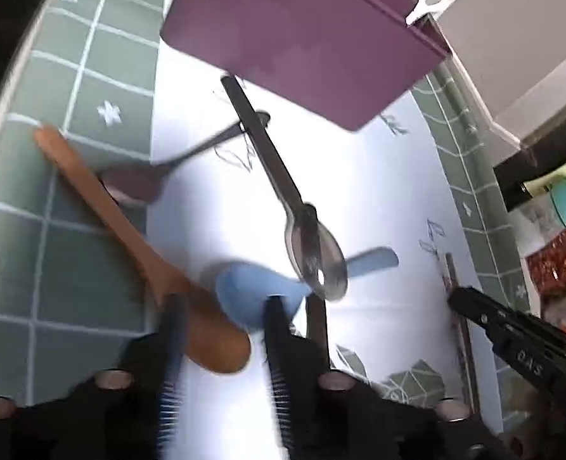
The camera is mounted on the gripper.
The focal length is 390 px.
Find the purple utensil box and give the pixel. Answer: (296, 29)
Point to a blue spoon. Answer: (252, 289)
How far off is the surface at (49, 272) from whoever took this picture? Answer: 142 mm
Where in the image do you see a dark spoon, and how far from the camera (in mm)? Answer: (138, 181), 186 mm
